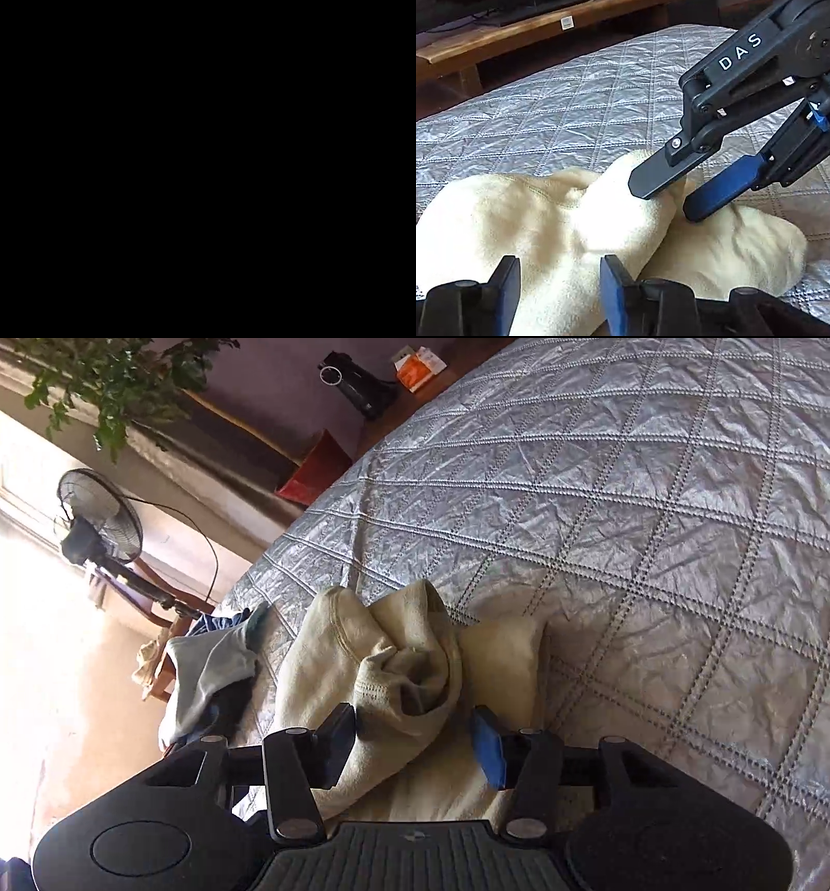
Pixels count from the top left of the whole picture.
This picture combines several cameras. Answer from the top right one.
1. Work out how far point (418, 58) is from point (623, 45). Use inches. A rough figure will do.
24 in.
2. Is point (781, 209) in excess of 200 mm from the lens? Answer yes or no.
Yes.
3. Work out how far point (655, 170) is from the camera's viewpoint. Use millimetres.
218 mm.
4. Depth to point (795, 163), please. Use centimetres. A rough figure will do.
24 cm.
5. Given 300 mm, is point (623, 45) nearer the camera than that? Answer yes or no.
No.
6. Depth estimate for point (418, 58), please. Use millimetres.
989 mm.
